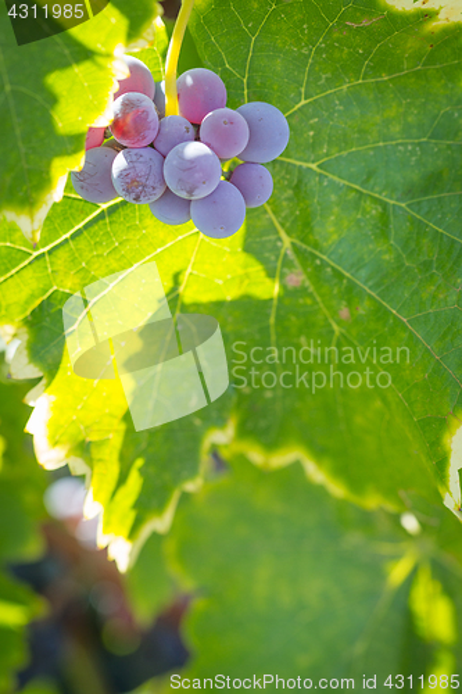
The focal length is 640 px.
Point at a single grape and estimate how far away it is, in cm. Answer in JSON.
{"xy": [264, 132], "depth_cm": 16.2}
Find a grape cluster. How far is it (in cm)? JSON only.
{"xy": [185, 153], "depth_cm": 15.0}
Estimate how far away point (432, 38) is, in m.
0.180
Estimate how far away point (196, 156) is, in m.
0.149
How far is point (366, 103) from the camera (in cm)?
19.1
